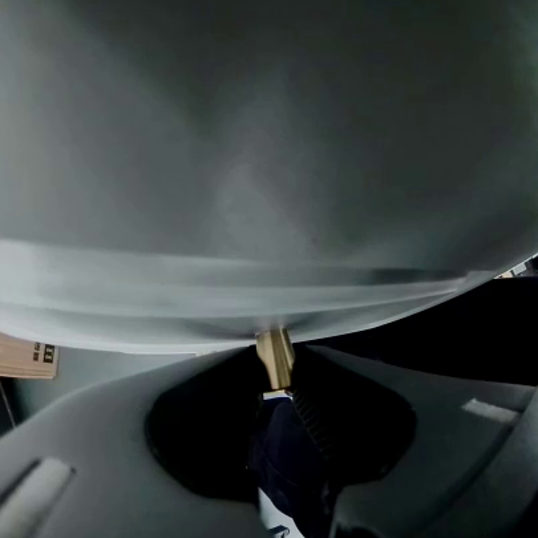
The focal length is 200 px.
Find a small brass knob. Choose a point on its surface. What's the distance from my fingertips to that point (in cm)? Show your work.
Where the fingertips would meet: pixel (291, 342), depth ≈ 11.0 cm
Small brass knob: pixel (275, 352), depth ≈ 9.4 cm
Forward = object depth - fingertip depth = 9.4 - 11.0 = -1.6 cm
Right of the fingertips ≈ -0.9 cm
Down from the fingertips ≈ -0.2 cm
Straight-line distance = √(forward² + right² + down²) = √((-1.6)² + (-0.9)² + (-0.2)²) = 1.8 cm
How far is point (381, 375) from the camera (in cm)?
6.0
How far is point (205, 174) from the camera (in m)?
0.044
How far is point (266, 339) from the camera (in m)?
0.098
